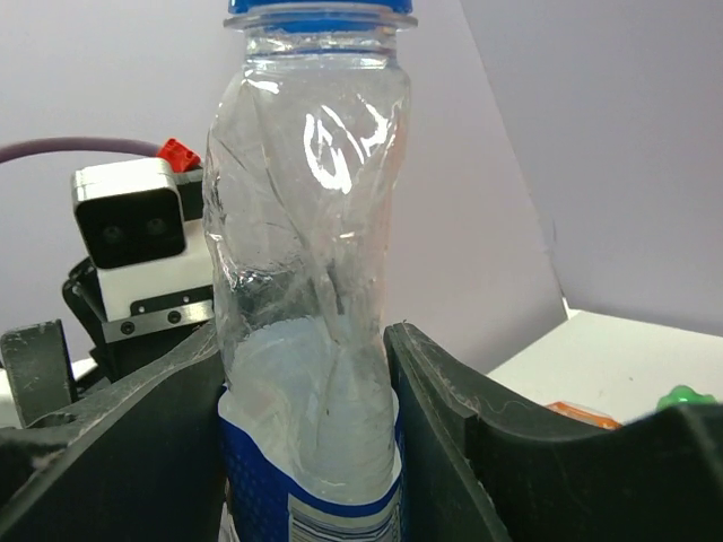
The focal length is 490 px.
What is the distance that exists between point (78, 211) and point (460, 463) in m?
0.182

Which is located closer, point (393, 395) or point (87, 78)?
point (393, 395)

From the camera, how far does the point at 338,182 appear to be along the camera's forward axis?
85 millimetres

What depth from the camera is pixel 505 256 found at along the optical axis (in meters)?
0.927

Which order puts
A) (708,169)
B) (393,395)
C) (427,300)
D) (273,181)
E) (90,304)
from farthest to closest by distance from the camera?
(427,300)
(708,169)
(90,304)
(393,395)
(273,181)

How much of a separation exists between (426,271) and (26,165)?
0.616 m

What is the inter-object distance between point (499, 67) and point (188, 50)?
0.517 metres

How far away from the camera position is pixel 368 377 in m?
0.091

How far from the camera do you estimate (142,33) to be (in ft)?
2.084

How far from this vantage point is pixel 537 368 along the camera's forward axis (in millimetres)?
836

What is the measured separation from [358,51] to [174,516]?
0.087 metres

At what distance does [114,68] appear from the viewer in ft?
2.048

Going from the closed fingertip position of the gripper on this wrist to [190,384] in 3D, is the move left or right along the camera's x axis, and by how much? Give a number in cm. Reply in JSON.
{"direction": "left", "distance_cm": 1.9}

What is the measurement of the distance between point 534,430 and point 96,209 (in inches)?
7.33

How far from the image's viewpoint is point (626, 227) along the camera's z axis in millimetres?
802

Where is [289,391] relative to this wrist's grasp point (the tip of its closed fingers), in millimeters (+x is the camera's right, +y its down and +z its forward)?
(1, 4, -60)

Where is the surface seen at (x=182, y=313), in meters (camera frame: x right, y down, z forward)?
(-0.082, 0.019, 0.219)

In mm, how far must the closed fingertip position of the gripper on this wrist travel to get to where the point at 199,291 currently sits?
102

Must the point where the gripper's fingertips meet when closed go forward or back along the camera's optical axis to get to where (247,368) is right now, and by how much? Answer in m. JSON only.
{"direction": "back", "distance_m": 0.057}

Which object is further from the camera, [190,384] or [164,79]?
[164,79]

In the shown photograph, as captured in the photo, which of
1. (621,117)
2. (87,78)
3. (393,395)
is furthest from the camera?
(621,117)

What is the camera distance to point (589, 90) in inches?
29.31

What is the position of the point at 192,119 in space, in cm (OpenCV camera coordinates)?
(-23.8, -21.4, 67.3)

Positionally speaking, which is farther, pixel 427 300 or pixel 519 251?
pixel 519 251

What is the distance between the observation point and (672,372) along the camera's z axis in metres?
0.702

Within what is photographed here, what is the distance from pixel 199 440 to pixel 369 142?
6.7 centimetres

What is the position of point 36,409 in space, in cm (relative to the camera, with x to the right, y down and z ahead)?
(-12.1, 5.2, 17.2)
